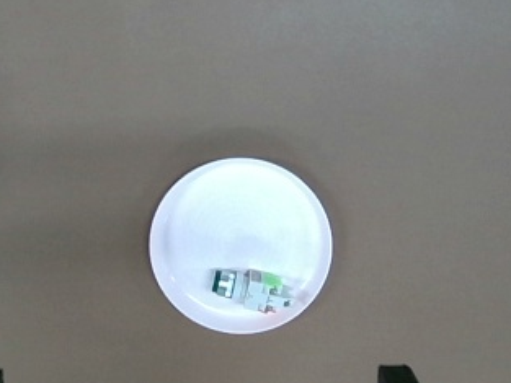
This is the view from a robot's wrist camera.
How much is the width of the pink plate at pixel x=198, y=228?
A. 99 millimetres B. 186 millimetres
B
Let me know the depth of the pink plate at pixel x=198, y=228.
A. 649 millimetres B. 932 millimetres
A
